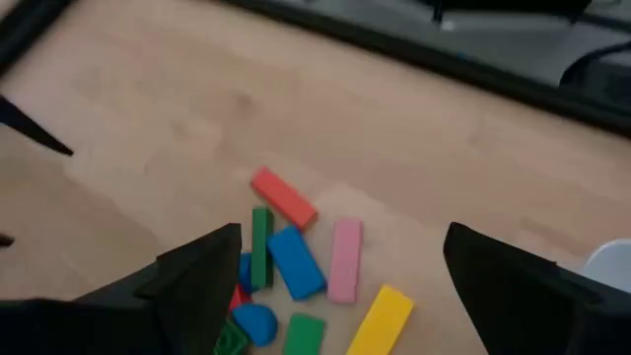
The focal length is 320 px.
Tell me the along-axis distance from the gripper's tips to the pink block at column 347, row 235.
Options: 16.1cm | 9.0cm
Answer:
16.1cm
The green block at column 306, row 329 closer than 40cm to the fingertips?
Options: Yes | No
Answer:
Yes
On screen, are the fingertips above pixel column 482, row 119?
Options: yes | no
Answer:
no
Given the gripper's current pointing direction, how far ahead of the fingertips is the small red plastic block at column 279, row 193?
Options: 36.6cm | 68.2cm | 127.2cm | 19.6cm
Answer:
19.6cm
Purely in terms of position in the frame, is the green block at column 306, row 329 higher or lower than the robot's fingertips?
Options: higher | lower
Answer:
lower
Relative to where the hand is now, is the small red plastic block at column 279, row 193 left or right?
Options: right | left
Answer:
left
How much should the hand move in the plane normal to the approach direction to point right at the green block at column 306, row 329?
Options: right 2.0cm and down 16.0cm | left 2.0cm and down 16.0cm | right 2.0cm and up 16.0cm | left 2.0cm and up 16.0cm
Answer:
left 2.0cm and down 16.0cm
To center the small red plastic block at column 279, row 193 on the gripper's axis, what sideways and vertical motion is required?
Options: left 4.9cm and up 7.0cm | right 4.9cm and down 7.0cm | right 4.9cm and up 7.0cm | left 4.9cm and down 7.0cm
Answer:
left 4.9cm and down 7.0cm
